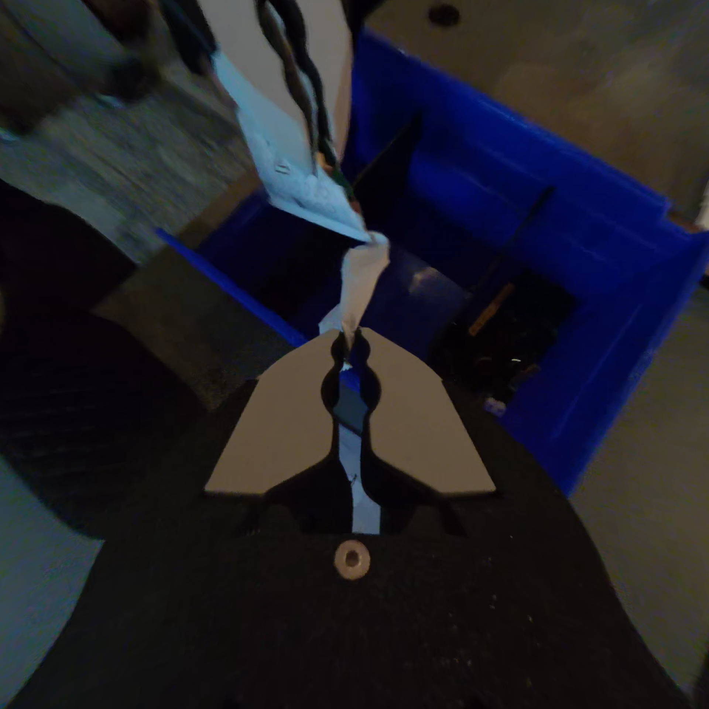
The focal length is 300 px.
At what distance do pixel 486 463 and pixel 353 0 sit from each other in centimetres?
75.1

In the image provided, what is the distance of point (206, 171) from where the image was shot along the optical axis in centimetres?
113.3

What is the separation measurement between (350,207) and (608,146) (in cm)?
30.5

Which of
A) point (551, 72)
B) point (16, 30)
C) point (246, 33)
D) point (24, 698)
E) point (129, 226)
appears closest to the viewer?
point (24, 698)

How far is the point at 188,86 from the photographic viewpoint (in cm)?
123.3

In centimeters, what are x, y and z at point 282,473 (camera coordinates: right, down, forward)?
(-1.6, 2.7, 6.7)

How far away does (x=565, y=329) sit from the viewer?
0.258 m

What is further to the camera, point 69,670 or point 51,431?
point 51,431

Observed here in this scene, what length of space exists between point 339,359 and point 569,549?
0.267 feet

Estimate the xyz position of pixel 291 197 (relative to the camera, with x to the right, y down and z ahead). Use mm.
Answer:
(-40, -100, 189)

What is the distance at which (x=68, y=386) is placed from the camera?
244 mm

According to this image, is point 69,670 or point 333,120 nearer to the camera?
point 69,670

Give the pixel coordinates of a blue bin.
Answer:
(537,215)

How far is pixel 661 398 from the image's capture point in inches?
10.49

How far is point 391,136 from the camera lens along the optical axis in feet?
0.874

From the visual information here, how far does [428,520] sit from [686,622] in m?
0.338

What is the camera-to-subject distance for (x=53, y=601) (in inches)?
8.72

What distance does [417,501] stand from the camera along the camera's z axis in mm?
65
